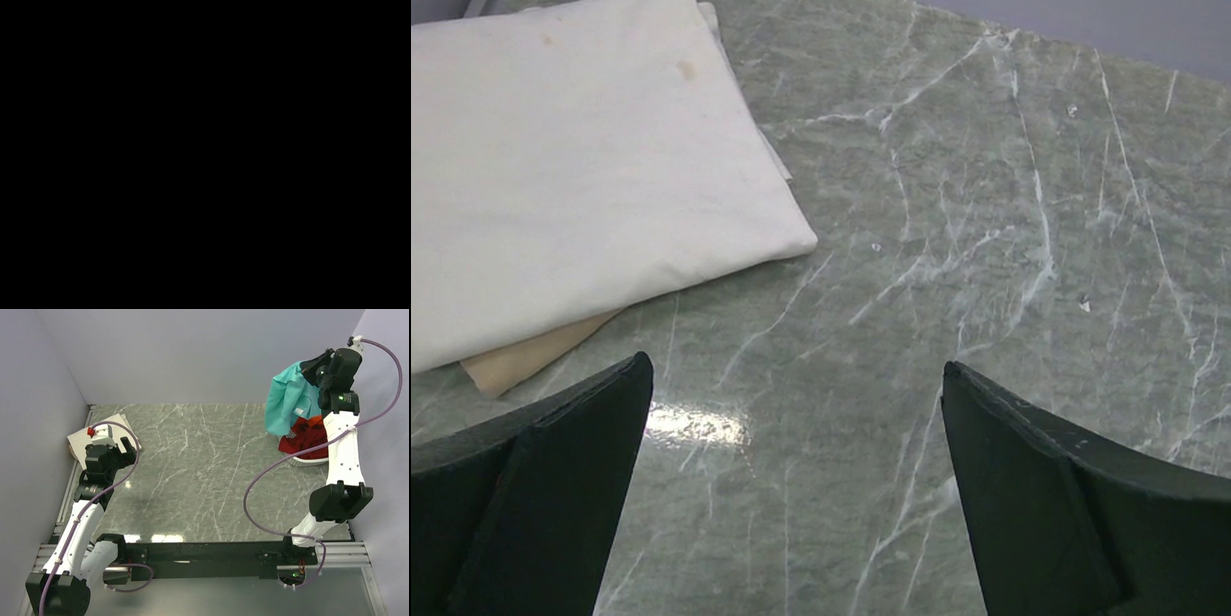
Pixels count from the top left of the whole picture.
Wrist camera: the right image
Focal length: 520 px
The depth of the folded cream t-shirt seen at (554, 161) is 31.7 cm.
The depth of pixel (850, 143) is 42.7 cm.
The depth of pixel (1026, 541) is 9.0 cm.
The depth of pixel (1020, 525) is 9.3 cm.
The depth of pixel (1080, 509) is 7.2 cm.
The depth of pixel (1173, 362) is 41.4 cm.
